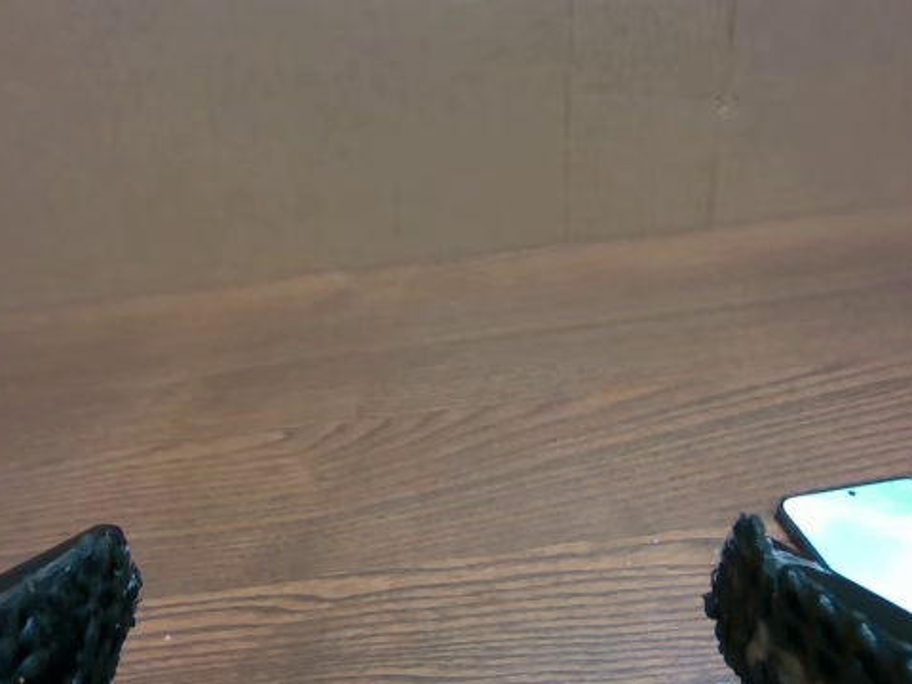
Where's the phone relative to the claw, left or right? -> right
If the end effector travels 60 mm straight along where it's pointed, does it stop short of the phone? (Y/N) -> Y.
